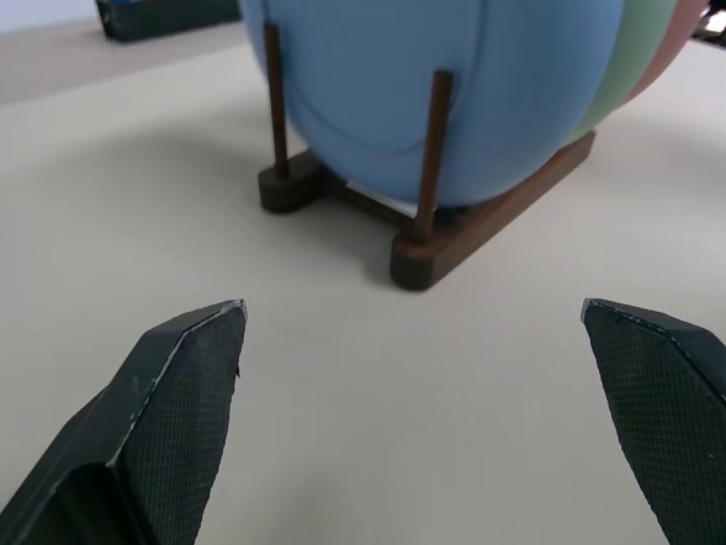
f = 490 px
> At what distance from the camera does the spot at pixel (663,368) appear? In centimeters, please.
7.5 cm
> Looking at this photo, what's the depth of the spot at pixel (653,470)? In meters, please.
0.077 m
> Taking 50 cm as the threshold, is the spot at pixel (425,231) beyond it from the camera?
nope
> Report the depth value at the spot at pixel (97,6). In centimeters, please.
51.5 cm
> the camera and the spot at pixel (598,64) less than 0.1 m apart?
nope
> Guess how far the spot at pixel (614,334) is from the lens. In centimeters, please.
9.0 cm
